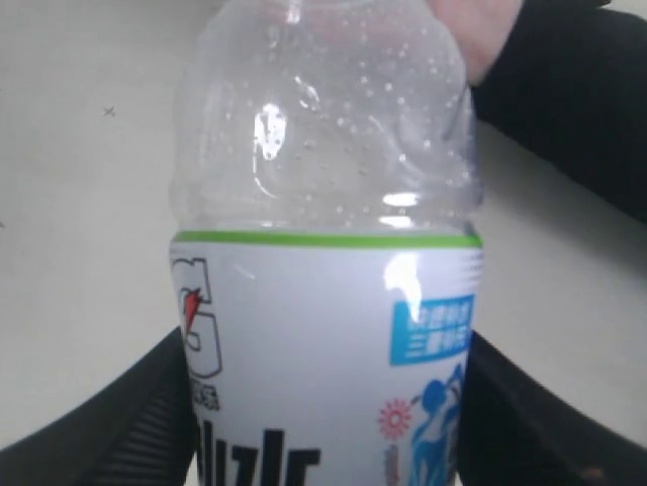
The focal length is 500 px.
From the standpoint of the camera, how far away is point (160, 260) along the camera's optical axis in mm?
352

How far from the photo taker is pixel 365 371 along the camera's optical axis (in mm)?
73

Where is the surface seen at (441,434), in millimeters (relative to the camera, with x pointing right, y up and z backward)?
(19, -34, -82)

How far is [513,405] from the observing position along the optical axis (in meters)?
0.082

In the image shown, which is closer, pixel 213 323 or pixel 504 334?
pixel 213 323

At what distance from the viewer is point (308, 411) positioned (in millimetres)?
74

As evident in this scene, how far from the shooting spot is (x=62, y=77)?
1.200 ft

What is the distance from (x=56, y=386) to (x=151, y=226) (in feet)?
0.399

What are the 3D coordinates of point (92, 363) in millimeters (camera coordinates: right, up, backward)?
(-155, -94, -339)

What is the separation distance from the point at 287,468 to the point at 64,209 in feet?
1.087

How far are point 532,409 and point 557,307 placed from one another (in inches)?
12.40

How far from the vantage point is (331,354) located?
7.2cm

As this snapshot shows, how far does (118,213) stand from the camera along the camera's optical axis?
1.164 ft

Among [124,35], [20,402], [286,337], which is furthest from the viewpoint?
[124,35]

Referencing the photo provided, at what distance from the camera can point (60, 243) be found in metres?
0.349

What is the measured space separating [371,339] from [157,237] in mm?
308

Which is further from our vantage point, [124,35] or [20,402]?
[124,35]

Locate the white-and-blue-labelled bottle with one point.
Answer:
(324, 253)
